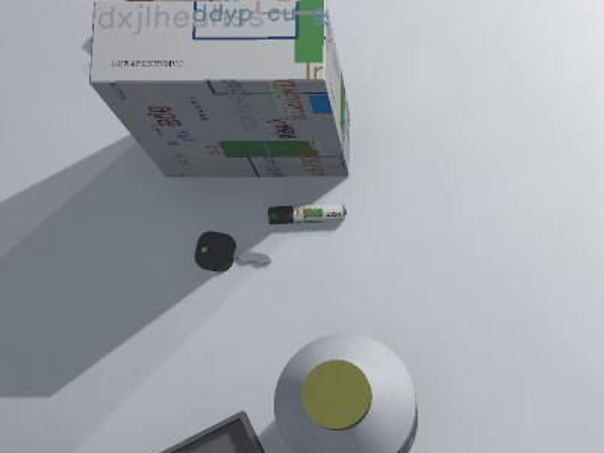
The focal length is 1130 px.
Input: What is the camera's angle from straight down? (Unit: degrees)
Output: 15
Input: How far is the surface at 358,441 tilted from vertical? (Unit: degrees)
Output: 34
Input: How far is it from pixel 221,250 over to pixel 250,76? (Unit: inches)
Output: 6.5
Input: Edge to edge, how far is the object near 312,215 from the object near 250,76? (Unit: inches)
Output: 0.7
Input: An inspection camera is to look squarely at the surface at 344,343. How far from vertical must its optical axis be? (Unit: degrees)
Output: 56
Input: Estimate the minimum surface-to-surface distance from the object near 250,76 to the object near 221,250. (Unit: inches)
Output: 1.3
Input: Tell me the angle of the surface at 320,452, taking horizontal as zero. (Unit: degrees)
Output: 56
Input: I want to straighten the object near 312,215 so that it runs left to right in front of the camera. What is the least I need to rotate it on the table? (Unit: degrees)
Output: 1
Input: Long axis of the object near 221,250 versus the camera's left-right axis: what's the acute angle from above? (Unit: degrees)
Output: 12
